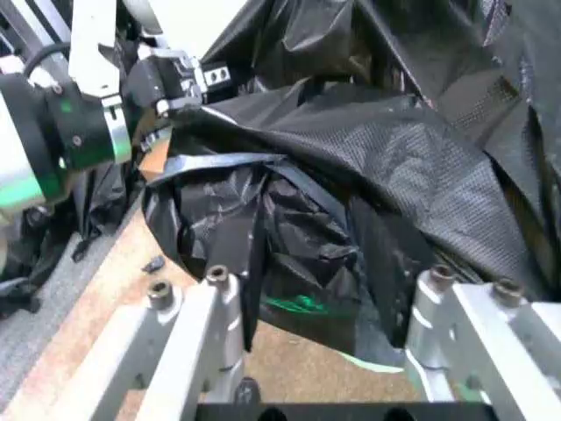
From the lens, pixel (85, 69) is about 0.21 m away.
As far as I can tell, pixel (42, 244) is 0.80 m from the camera.
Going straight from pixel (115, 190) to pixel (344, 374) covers 0.73 m.
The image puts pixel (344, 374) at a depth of 0.48 m.
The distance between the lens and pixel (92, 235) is 0.83 m.
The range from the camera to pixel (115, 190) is 0.83 m.
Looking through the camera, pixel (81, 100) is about 0.21 m away.
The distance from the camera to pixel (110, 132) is 0.22 m.
